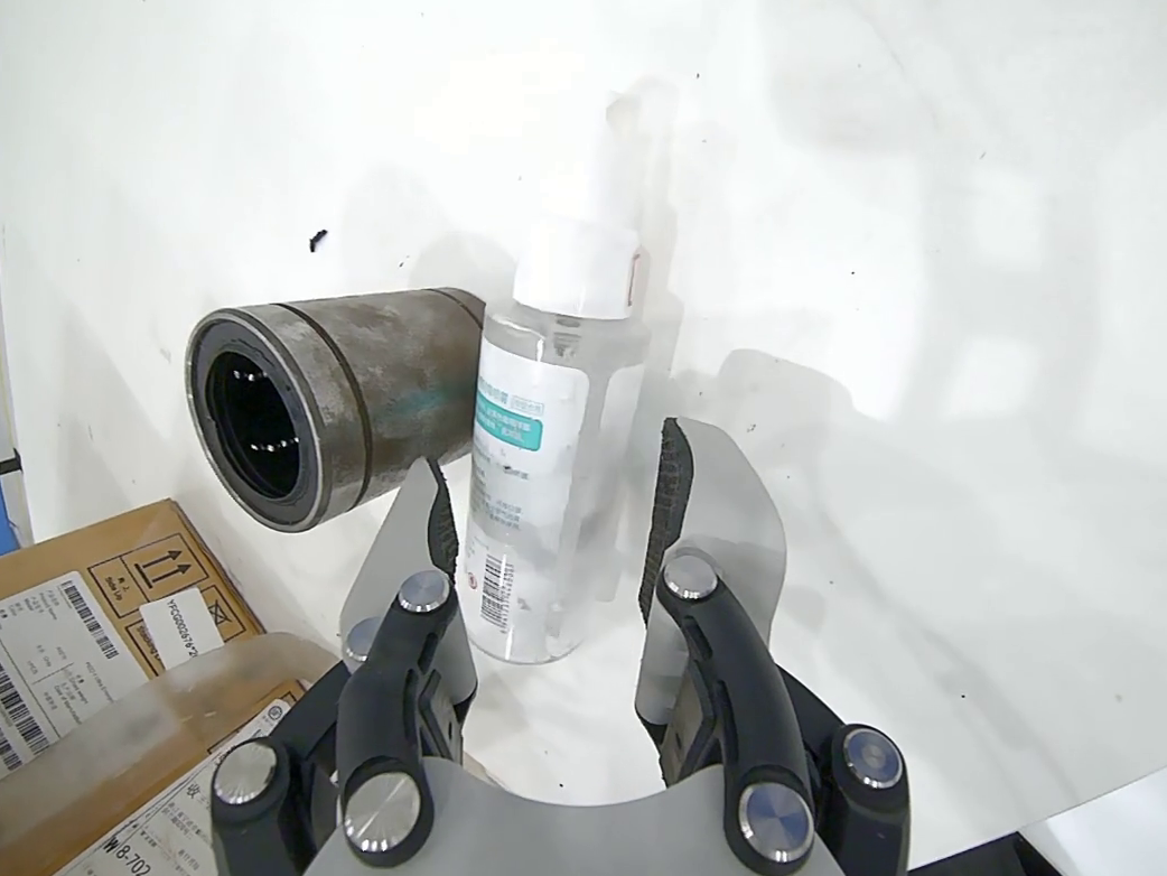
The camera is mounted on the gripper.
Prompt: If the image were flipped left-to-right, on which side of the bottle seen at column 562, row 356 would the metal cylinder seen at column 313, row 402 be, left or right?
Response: right

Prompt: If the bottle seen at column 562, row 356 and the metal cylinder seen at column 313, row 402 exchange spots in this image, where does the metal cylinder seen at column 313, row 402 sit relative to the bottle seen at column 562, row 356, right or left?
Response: right

